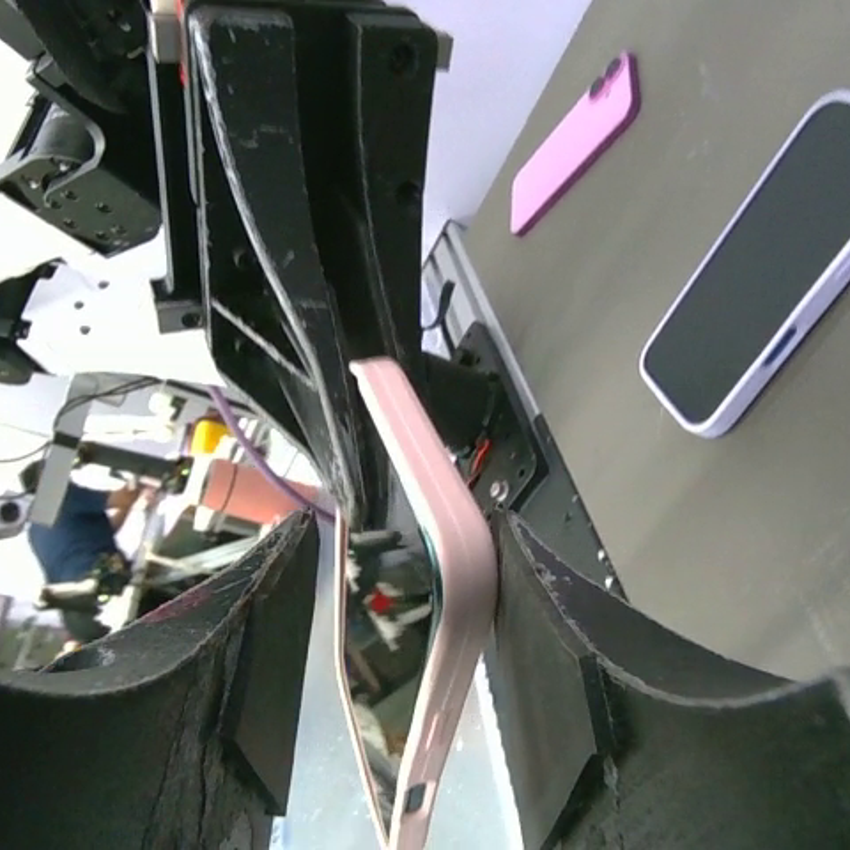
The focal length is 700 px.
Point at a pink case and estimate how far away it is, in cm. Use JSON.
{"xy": [604, 110], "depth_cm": 49.4}
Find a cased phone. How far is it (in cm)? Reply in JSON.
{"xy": [450, 521], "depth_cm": 13.1}
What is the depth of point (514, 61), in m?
0.643
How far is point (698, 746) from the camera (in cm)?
4.5
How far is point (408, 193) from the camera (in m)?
0.183
